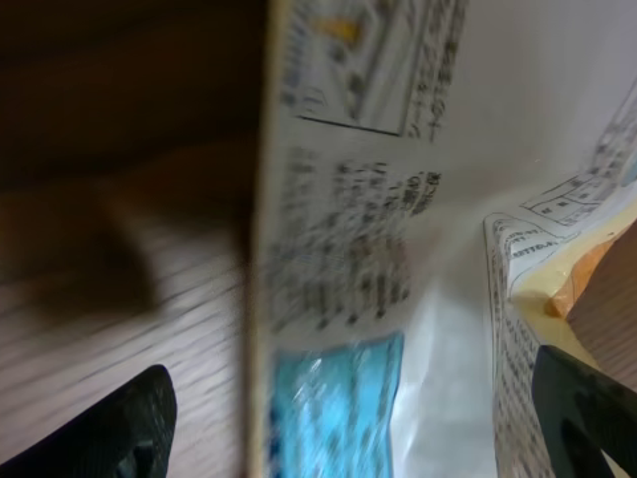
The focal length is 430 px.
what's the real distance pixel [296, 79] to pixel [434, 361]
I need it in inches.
4.2in.
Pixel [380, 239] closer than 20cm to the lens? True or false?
True.
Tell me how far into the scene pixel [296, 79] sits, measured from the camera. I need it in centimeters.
11.1cm.
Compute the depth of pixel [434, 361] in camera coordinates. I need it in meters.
0.155m.
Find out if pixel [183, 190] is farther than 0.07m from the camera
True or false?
True.
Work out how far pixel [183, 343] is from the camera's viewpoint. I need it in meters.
0.122m.
